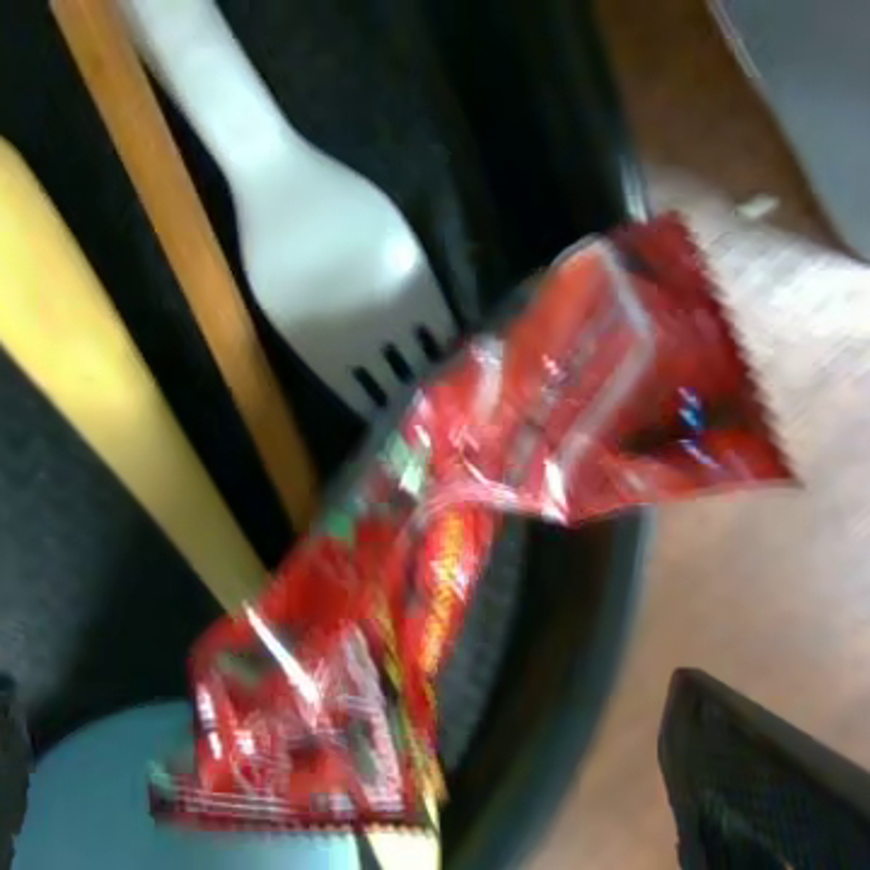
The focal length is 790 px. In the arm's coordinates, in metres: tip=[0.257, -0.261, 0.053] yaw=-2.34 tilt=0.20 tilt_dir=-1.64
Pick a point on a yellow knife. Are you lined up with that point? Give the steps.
Yellow knife: at (59, 339)
Going straight down, the gripper lands at: (329, 649)
Gap right in the image ~ -0.040 m
Gap up in the image ~ 0.037 m
Image right, in the arm's axes = (cos(yaw), sin(yaw)) = (cos(-2.34), sin(-2.34)) = (-0.696, -0.718)
Image up, in the arm's axes = (-sin(yaw), cos(yaw)) = (0.718, -0.696)
Move = gap right * image right + gap up * image up = -0.040 * (-0.696, -0.718) + 0.037 * (0.718, -0.696) = (0.054, 0.003) m
Target = tip + move = (0.257, -0.261) + (0.054, 0.003) = (0.311, -0.258) m
Distance to move = sqrt(0.054**2 + 0.003**2) = 0.054 m
Lined up (within 0.02 m)? 0.054 >= 0.02, so no
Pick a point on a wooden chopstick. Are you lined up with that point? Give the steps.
Wooden chopstick: at (180, 267)
Going straight down, the gripper lands at: (329, 649)
Gap right in the image ~ -0.020 m
Gap up in the image ~ 0.048 m
Image right, in the arm's axes = (cos(yaw), sin(yaw)) = (cos(-2.34), sin(-2.34)) = (-0.696, -0.718)
Image up, in the arm's axes = (-sin(yaw), cos(yaw)) = (0.718, -0.696)
Move = gap right * image right + gap up * image up = -0.020 * (-0.696, -0.718) + 0.048 * (0.718, -0.696) = (0.048, -0.019) m
Target = tip + move = (0.257, -0.261) + (0.048, -0.019) = (0.305, -0.280) m
Distance to move = sqrt(0.048**2 + (-0.019)**2) = 0.052 m
Lined up (within 0.02 m)? 0.052 >= 0.02, so no
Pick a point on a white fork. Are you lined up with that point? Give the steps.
White fork: at (300, 218)
Going straight down, the gripper lands at: (329, 649)
Gap right in the image ~ -0.001 m
Gap up in the image ~ 0.056 m
Image right, in the arm's axes = (cos(yaw), sin(yaw)) = (cos(-2.34), sin(-2.34)) = (-0.696, -0.718)
Image up, in the arm's axes = (-sin(yaw), cos(yaw)) = (0.718, -0.696)
Move = gap right * image right + gap up * image up = -0.001 * (-0.696, -0.718) + 0.056 * (0.718, -0.696) = (0.041, -0.038) m
Target = tip + move = (0.257, -0.261) + (0.041, -0.038) = (0.298, -0.299) m
Distance to move = sqrt(0.041**2 + (-0.038)**2) = 0.056 m
Lined up (within 0.02 m)? 0.056 >= 0.02, so no
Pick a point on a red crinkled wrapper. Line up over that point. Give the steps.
Red crinkled wrapper: at (482, 508)
Going straight down, the gripper lands at: (329, 649)
Gap right in the image ~ 0.024 m
Gap up in the image ~ 0.015 m
Image right, in the arm's axes = (cos(yaw), sin(yaw)) = (cos(-2.34), sin(-2.34)) = (-0.696, -0.718)
Image up, in the arm's axes = (-sin(yaw), cos(yaw)) = (0.718, -0.696)
Move = gap right * image right + gap up * image up = 0.024 * (-0.696, -0.718) + 0.015 * (0.718, -0.696) = (-0.006, -0.028) m
Target = tip + move = (0.257, -0.261) + (-0.006, -0.028) = (0.251, -0.289) m
Distance to move = sqrt((-0.006)**2 + (-0.028)**2) = 0.029 m
Already lined up (within 0.02 m)? 0.029 >= 0.02, so no
